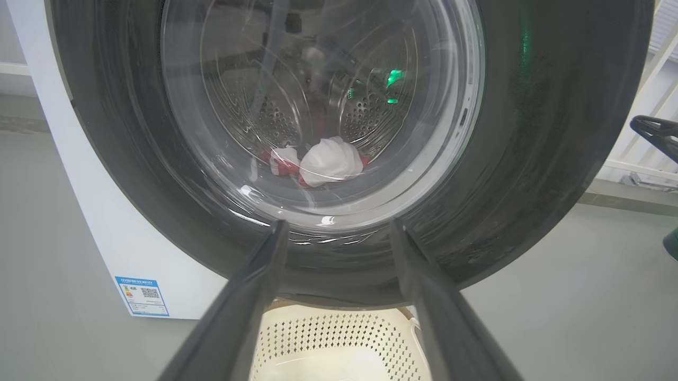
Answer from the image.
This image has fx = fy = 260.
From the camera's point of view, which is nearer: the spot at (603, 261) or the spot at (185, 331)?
The spot at (185, 331).

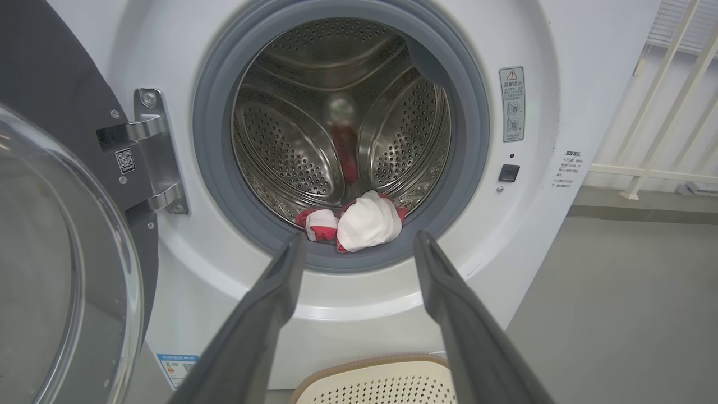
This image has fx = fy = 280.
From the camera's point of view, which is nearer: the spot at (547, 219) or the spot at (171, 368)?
The spot at (547, 219).

